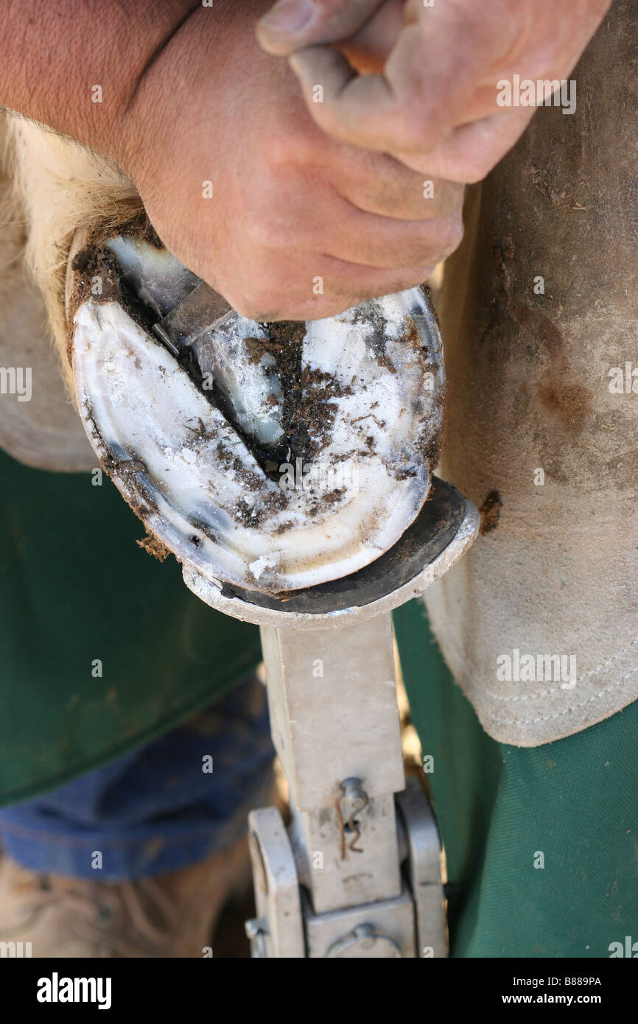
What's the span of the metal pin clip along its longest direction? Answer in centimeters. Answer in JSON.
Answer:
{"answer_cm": 3}
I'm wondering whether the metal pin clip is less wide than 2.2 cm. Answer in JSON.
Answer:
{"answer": true}
